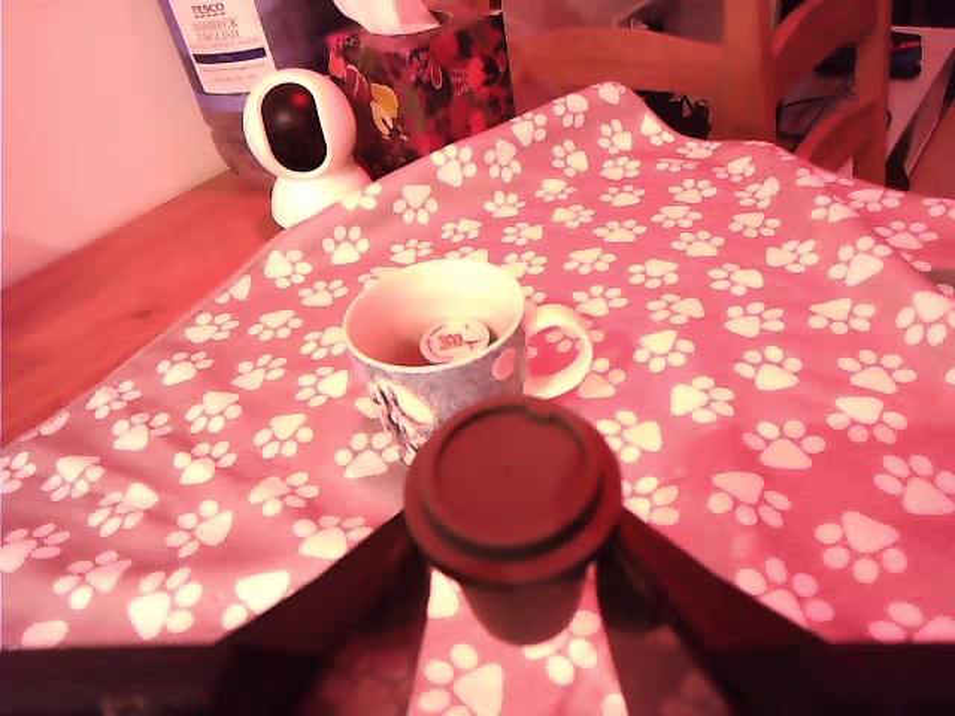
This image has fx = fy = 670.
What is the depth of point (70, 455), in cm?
37.3
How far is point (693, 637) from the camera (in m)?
0.077
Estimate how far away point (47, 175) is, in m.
0.550
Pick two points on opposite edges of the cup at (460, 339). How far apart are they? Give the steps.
Real size: about 8.5 cm
Edge pixels: (366, 381), (540, 305)
Apparent size = sqrt((540 - 366)^2 + (381 - 305)^2) = 190 px
